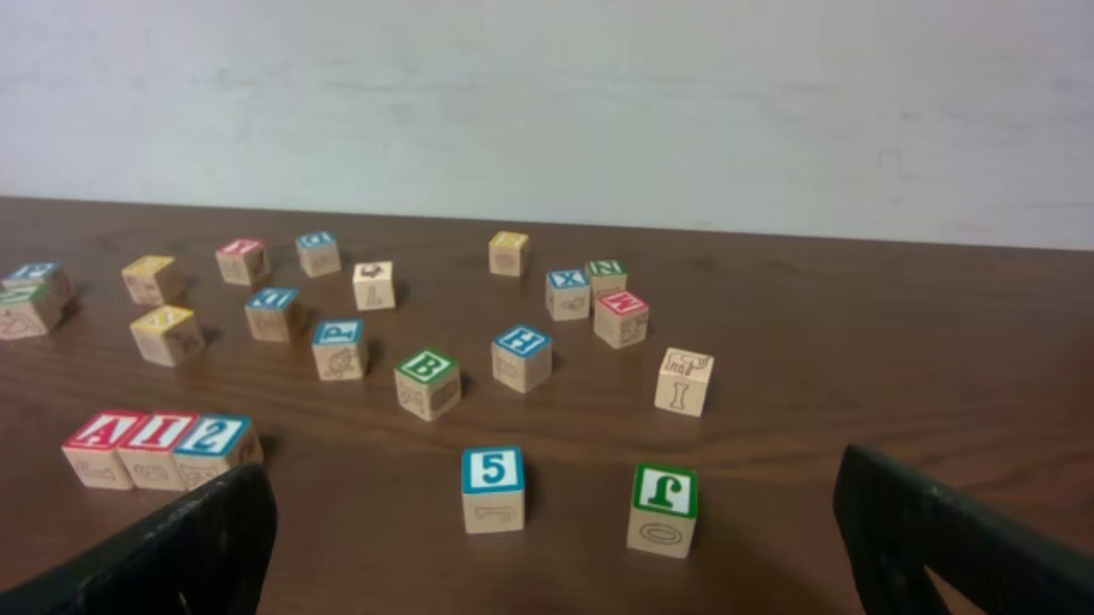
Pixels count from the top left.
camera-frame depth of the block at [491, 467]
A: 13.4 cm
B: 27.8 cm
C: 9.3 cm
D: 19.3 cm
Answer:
B
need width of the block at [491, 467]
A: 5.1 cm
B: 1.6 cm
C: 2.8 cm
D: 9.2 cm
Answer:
C
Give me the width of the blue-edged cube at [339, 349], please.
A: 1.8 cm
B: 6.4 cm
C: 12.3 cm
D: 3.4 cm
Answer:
D
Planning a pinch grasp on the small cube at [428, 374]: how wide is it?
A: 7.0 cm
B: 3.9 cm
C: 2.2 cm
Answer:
B
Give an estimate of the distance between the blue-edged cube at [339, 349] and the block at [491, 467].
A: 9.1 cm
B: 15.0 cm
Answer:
B
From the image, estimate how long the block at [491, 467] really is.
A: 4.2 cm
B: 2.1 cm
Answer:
A
